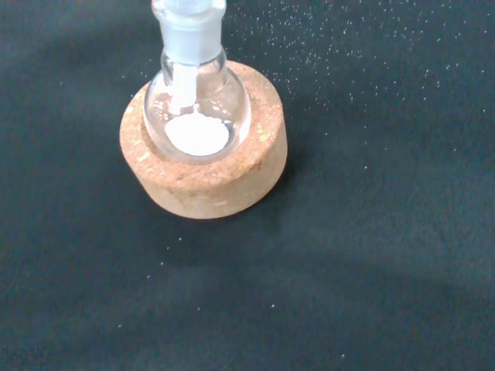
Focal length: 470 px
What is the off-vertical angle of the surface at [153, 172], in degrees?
87 deg
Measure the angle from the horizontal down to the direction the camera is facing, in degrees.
57 deg
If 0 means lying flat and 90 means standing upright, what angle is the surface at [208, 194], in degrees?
88 deg
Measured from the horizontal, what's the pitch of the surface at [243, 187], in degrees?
89 deg
